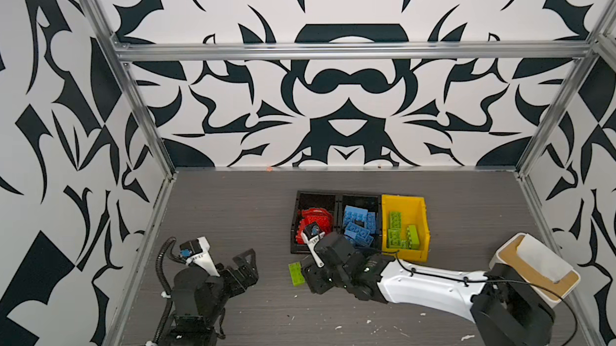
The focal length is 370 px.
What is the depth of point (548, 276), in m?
0.941
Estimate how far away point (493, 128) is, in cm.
118.2
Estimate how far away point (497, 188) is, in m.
1.243
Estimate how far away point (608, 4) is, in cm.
88.1
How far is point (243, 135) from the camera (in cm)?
118.2
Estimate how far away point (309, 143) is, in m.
1.206
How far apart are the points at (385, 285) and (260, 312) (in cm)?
41.3
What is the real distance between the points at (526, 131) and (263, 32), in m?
0.842
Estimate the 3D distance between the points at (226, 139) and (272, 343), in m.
0.641
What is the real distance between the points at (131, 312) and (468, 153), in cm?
110.9
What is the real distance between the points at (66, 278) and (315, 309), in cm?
55.1
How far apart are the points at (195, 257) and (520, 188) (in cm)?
103.9
